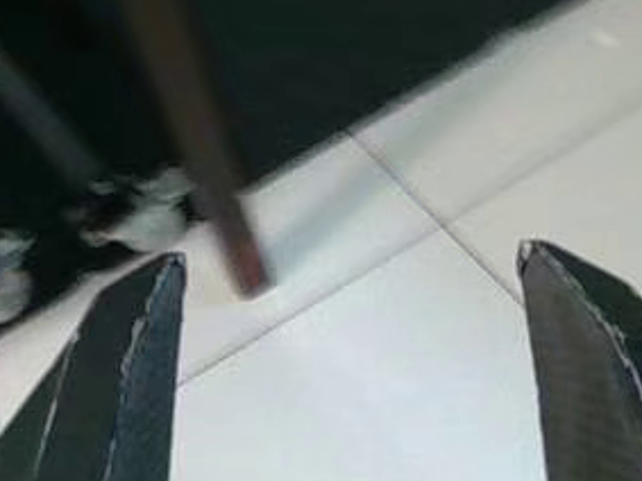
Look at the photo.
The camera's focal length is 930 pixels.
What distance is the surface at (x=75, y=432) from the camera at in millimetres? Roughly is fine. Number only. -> 80
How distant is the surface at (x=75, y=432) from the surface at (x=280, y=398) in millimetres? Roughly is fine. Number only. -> 859
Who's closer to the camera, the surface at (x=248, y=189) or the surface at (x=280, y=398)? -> surface at (x=280, y=398)
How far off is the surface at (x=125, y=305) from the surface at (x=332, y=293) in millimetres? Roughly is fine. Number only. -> 898
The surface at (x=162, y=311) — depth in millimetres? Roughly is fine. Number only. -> 101
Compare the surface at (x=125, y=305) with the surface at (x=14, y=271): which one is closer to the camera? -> surface at (x=125, y=305)
